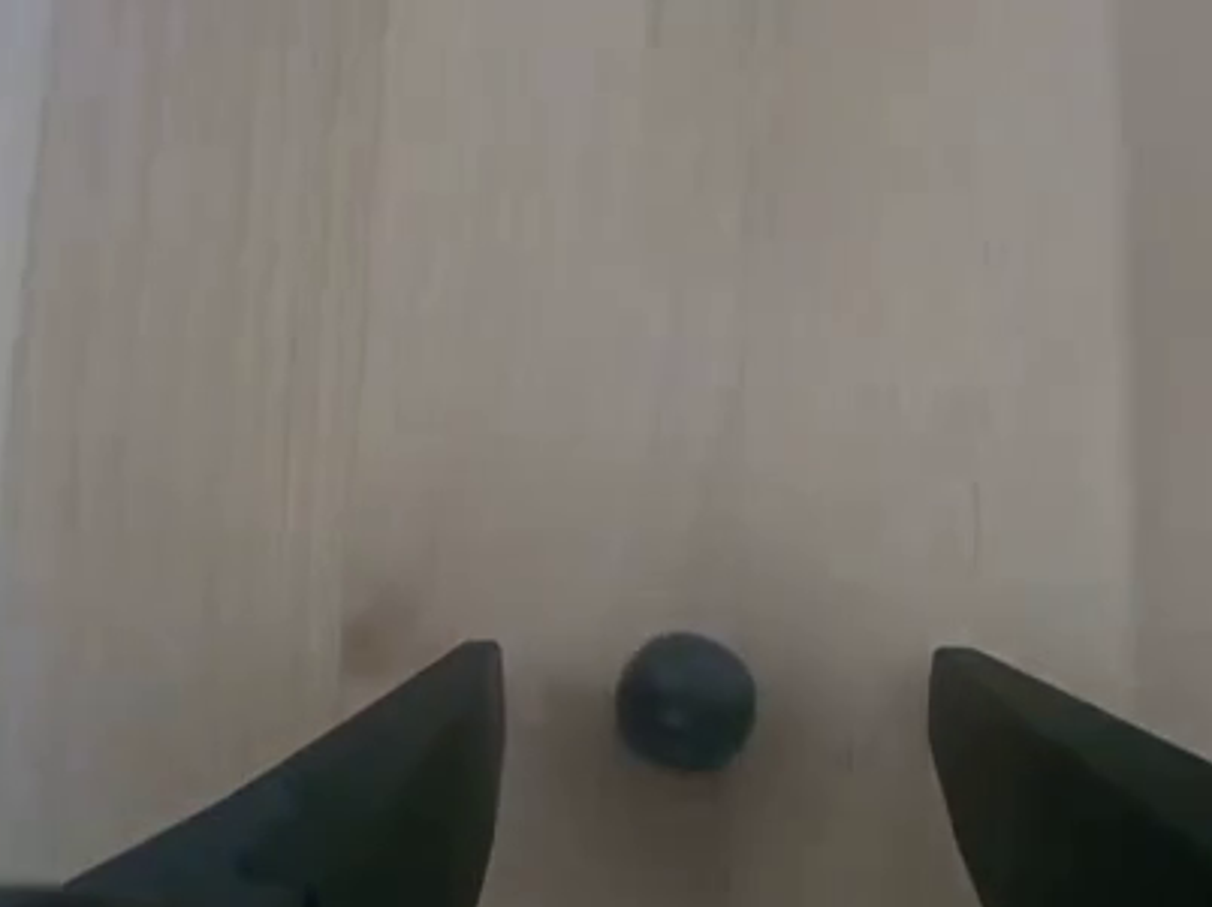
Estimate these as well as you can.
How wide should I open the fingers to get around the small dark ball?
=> 1.6 cm
